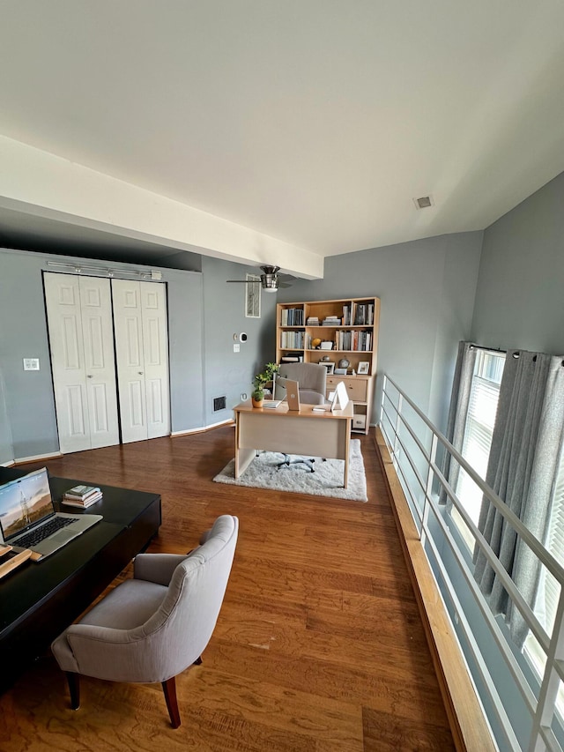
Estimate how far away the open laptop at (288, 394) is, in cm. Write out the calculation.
Edges: (288, 378), (288, 410)
True size ≈ 30.9 cm
Size in the image = 410 - 378 = 32 px
Focal length ≈ 300 px
Distance = focal length × true size / size in the image = 300 × 30.9 / 32 = 289.7 cm
